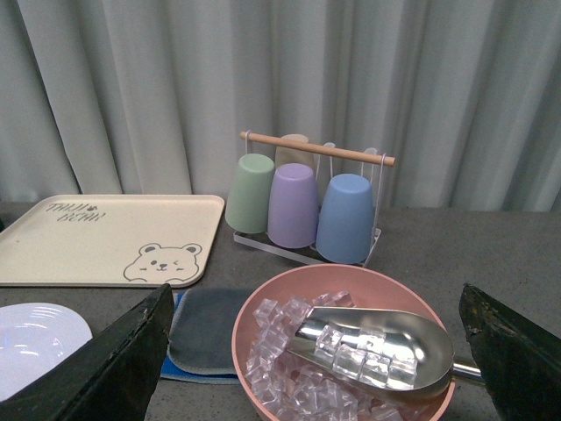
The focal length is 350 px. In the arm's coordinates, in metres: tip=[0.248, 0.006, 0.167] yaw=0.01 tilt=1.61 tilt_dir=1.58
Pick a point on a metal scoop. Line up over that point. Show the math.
Metal scoop: pixel (378, 346)
Spot straight below the gripper: below the picture
Error right in the picture ≈ 0.075 m
Error up in the picture ≈ 0.144 m
Picture right, in the arm's axes = (cos(yaw), sin(yaw)) = (cos(0.01), sin(0.01)) = (1.000, 0.010)
Picture up, in the arm's axes = (-sin(yaw), cos(yaw)) = (-0.010, 1.000)
Move = error right * picture right + error up * picture up = 0.075 * (1.000, 0.010) + 0.144 * (-0.010, 1.000) = (0.074, 0.145) m
Target = tip + move = (0.248, 0.006) + (0.074, 0.145) = (0.322, 0.151) m
Distance to move = sqrt(0.074^2 + 0.145^2) = 0.163 m
Lined up already (within 0.02 m)? 0.163 >= 0.02, so no
